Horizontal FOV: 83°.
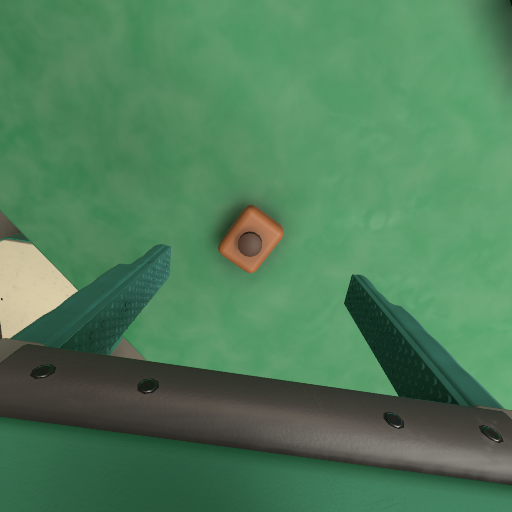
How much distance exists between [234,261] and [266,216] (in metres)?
0.056

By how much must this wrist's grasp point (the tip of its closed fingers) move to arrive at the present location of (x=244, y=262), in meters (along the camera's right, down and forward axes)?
(-0.015, -0.007, 0.087)

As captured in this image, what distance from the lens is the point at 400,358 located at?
130 mm

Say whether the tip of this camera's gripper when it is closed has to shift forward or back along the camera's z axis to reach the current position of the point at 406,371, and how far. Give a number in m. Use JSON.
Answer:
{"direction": "back", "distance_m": 0.083}

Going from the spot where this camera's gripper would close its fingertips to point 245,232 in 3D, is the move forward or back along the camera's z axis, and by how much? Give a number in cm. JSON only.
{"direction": "forward", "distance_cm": 7.7}

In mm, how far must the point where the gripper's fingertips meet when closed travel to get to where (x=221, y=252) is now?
96

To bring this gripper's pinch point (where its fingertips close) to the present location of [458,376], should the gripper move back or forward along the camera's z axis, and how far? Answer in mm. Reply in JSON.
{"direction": "back", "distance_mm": 101}

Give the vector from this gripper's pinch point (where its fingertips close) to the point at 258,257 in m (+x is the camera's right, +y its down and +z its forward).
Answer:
(0.000, -0.012, 0.085)

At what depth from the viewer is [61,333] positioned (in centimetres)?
9.6

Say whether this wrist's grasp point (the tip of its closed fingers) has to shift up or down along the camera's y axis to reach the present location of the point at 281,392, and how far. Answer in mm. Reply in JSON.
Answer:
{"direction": "down", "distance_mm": 20}

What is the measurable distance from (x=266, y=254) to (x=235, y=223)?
44mm

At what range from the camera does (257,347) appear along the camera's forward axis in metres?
0.362

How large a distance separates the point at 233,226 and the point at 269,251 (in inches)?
1.74

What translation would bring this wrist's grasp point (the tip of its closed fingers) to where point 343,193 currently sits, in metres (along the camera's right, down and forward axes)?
(0.088, -0.079, 0.093)

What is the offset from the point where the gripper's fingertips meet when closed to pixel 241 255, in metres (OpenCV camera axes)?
(-0.017, -0.014, 0.085)

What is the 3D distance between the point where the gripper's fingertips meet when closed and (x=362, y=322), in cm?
7.5

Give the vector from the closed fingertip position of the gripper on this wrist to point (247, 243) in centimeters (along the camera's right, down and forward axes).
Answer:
(-1.1, -2.6, 7.0)

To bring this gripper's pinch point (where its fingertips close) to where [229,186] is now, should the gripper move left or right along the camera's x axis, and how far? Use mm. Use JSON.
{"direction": "left", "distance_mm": 30}

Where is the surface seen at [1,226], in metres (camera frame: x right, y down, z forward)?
(-0.970, -0.112, 1.101)

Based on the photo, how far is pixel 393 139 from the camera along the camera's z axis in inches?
11.15
